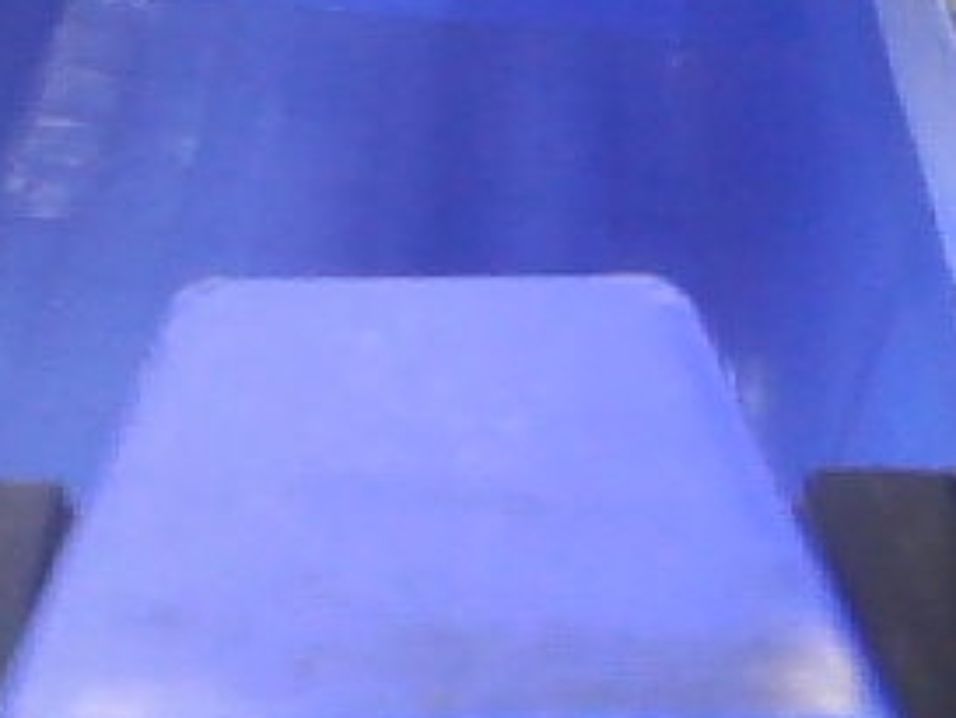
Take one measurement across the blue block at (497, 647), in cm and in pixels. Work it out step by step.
Real size ≈ 3.7 cm
Edge pixels: (22, 647), (856, 647)
Size in pixels = 856 − 22 = 834 px
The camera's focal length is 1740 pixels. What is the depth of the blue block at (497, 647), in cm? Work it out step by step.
Depth = focal length × real size ÷ size in pixels = 1740 × 3.7 ÷ 834 = 7.7 cm
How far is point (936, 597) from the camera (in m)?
0.094
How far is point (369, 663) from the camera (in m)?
0.075
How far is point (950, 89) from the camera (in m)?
0.394
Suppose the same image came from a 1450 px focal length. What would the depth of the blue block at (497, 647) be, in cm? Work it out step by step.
Depth = focal length × real size ÷ size in pixels = 1450 × 3.7 ÷ 834 = 6.4 cm
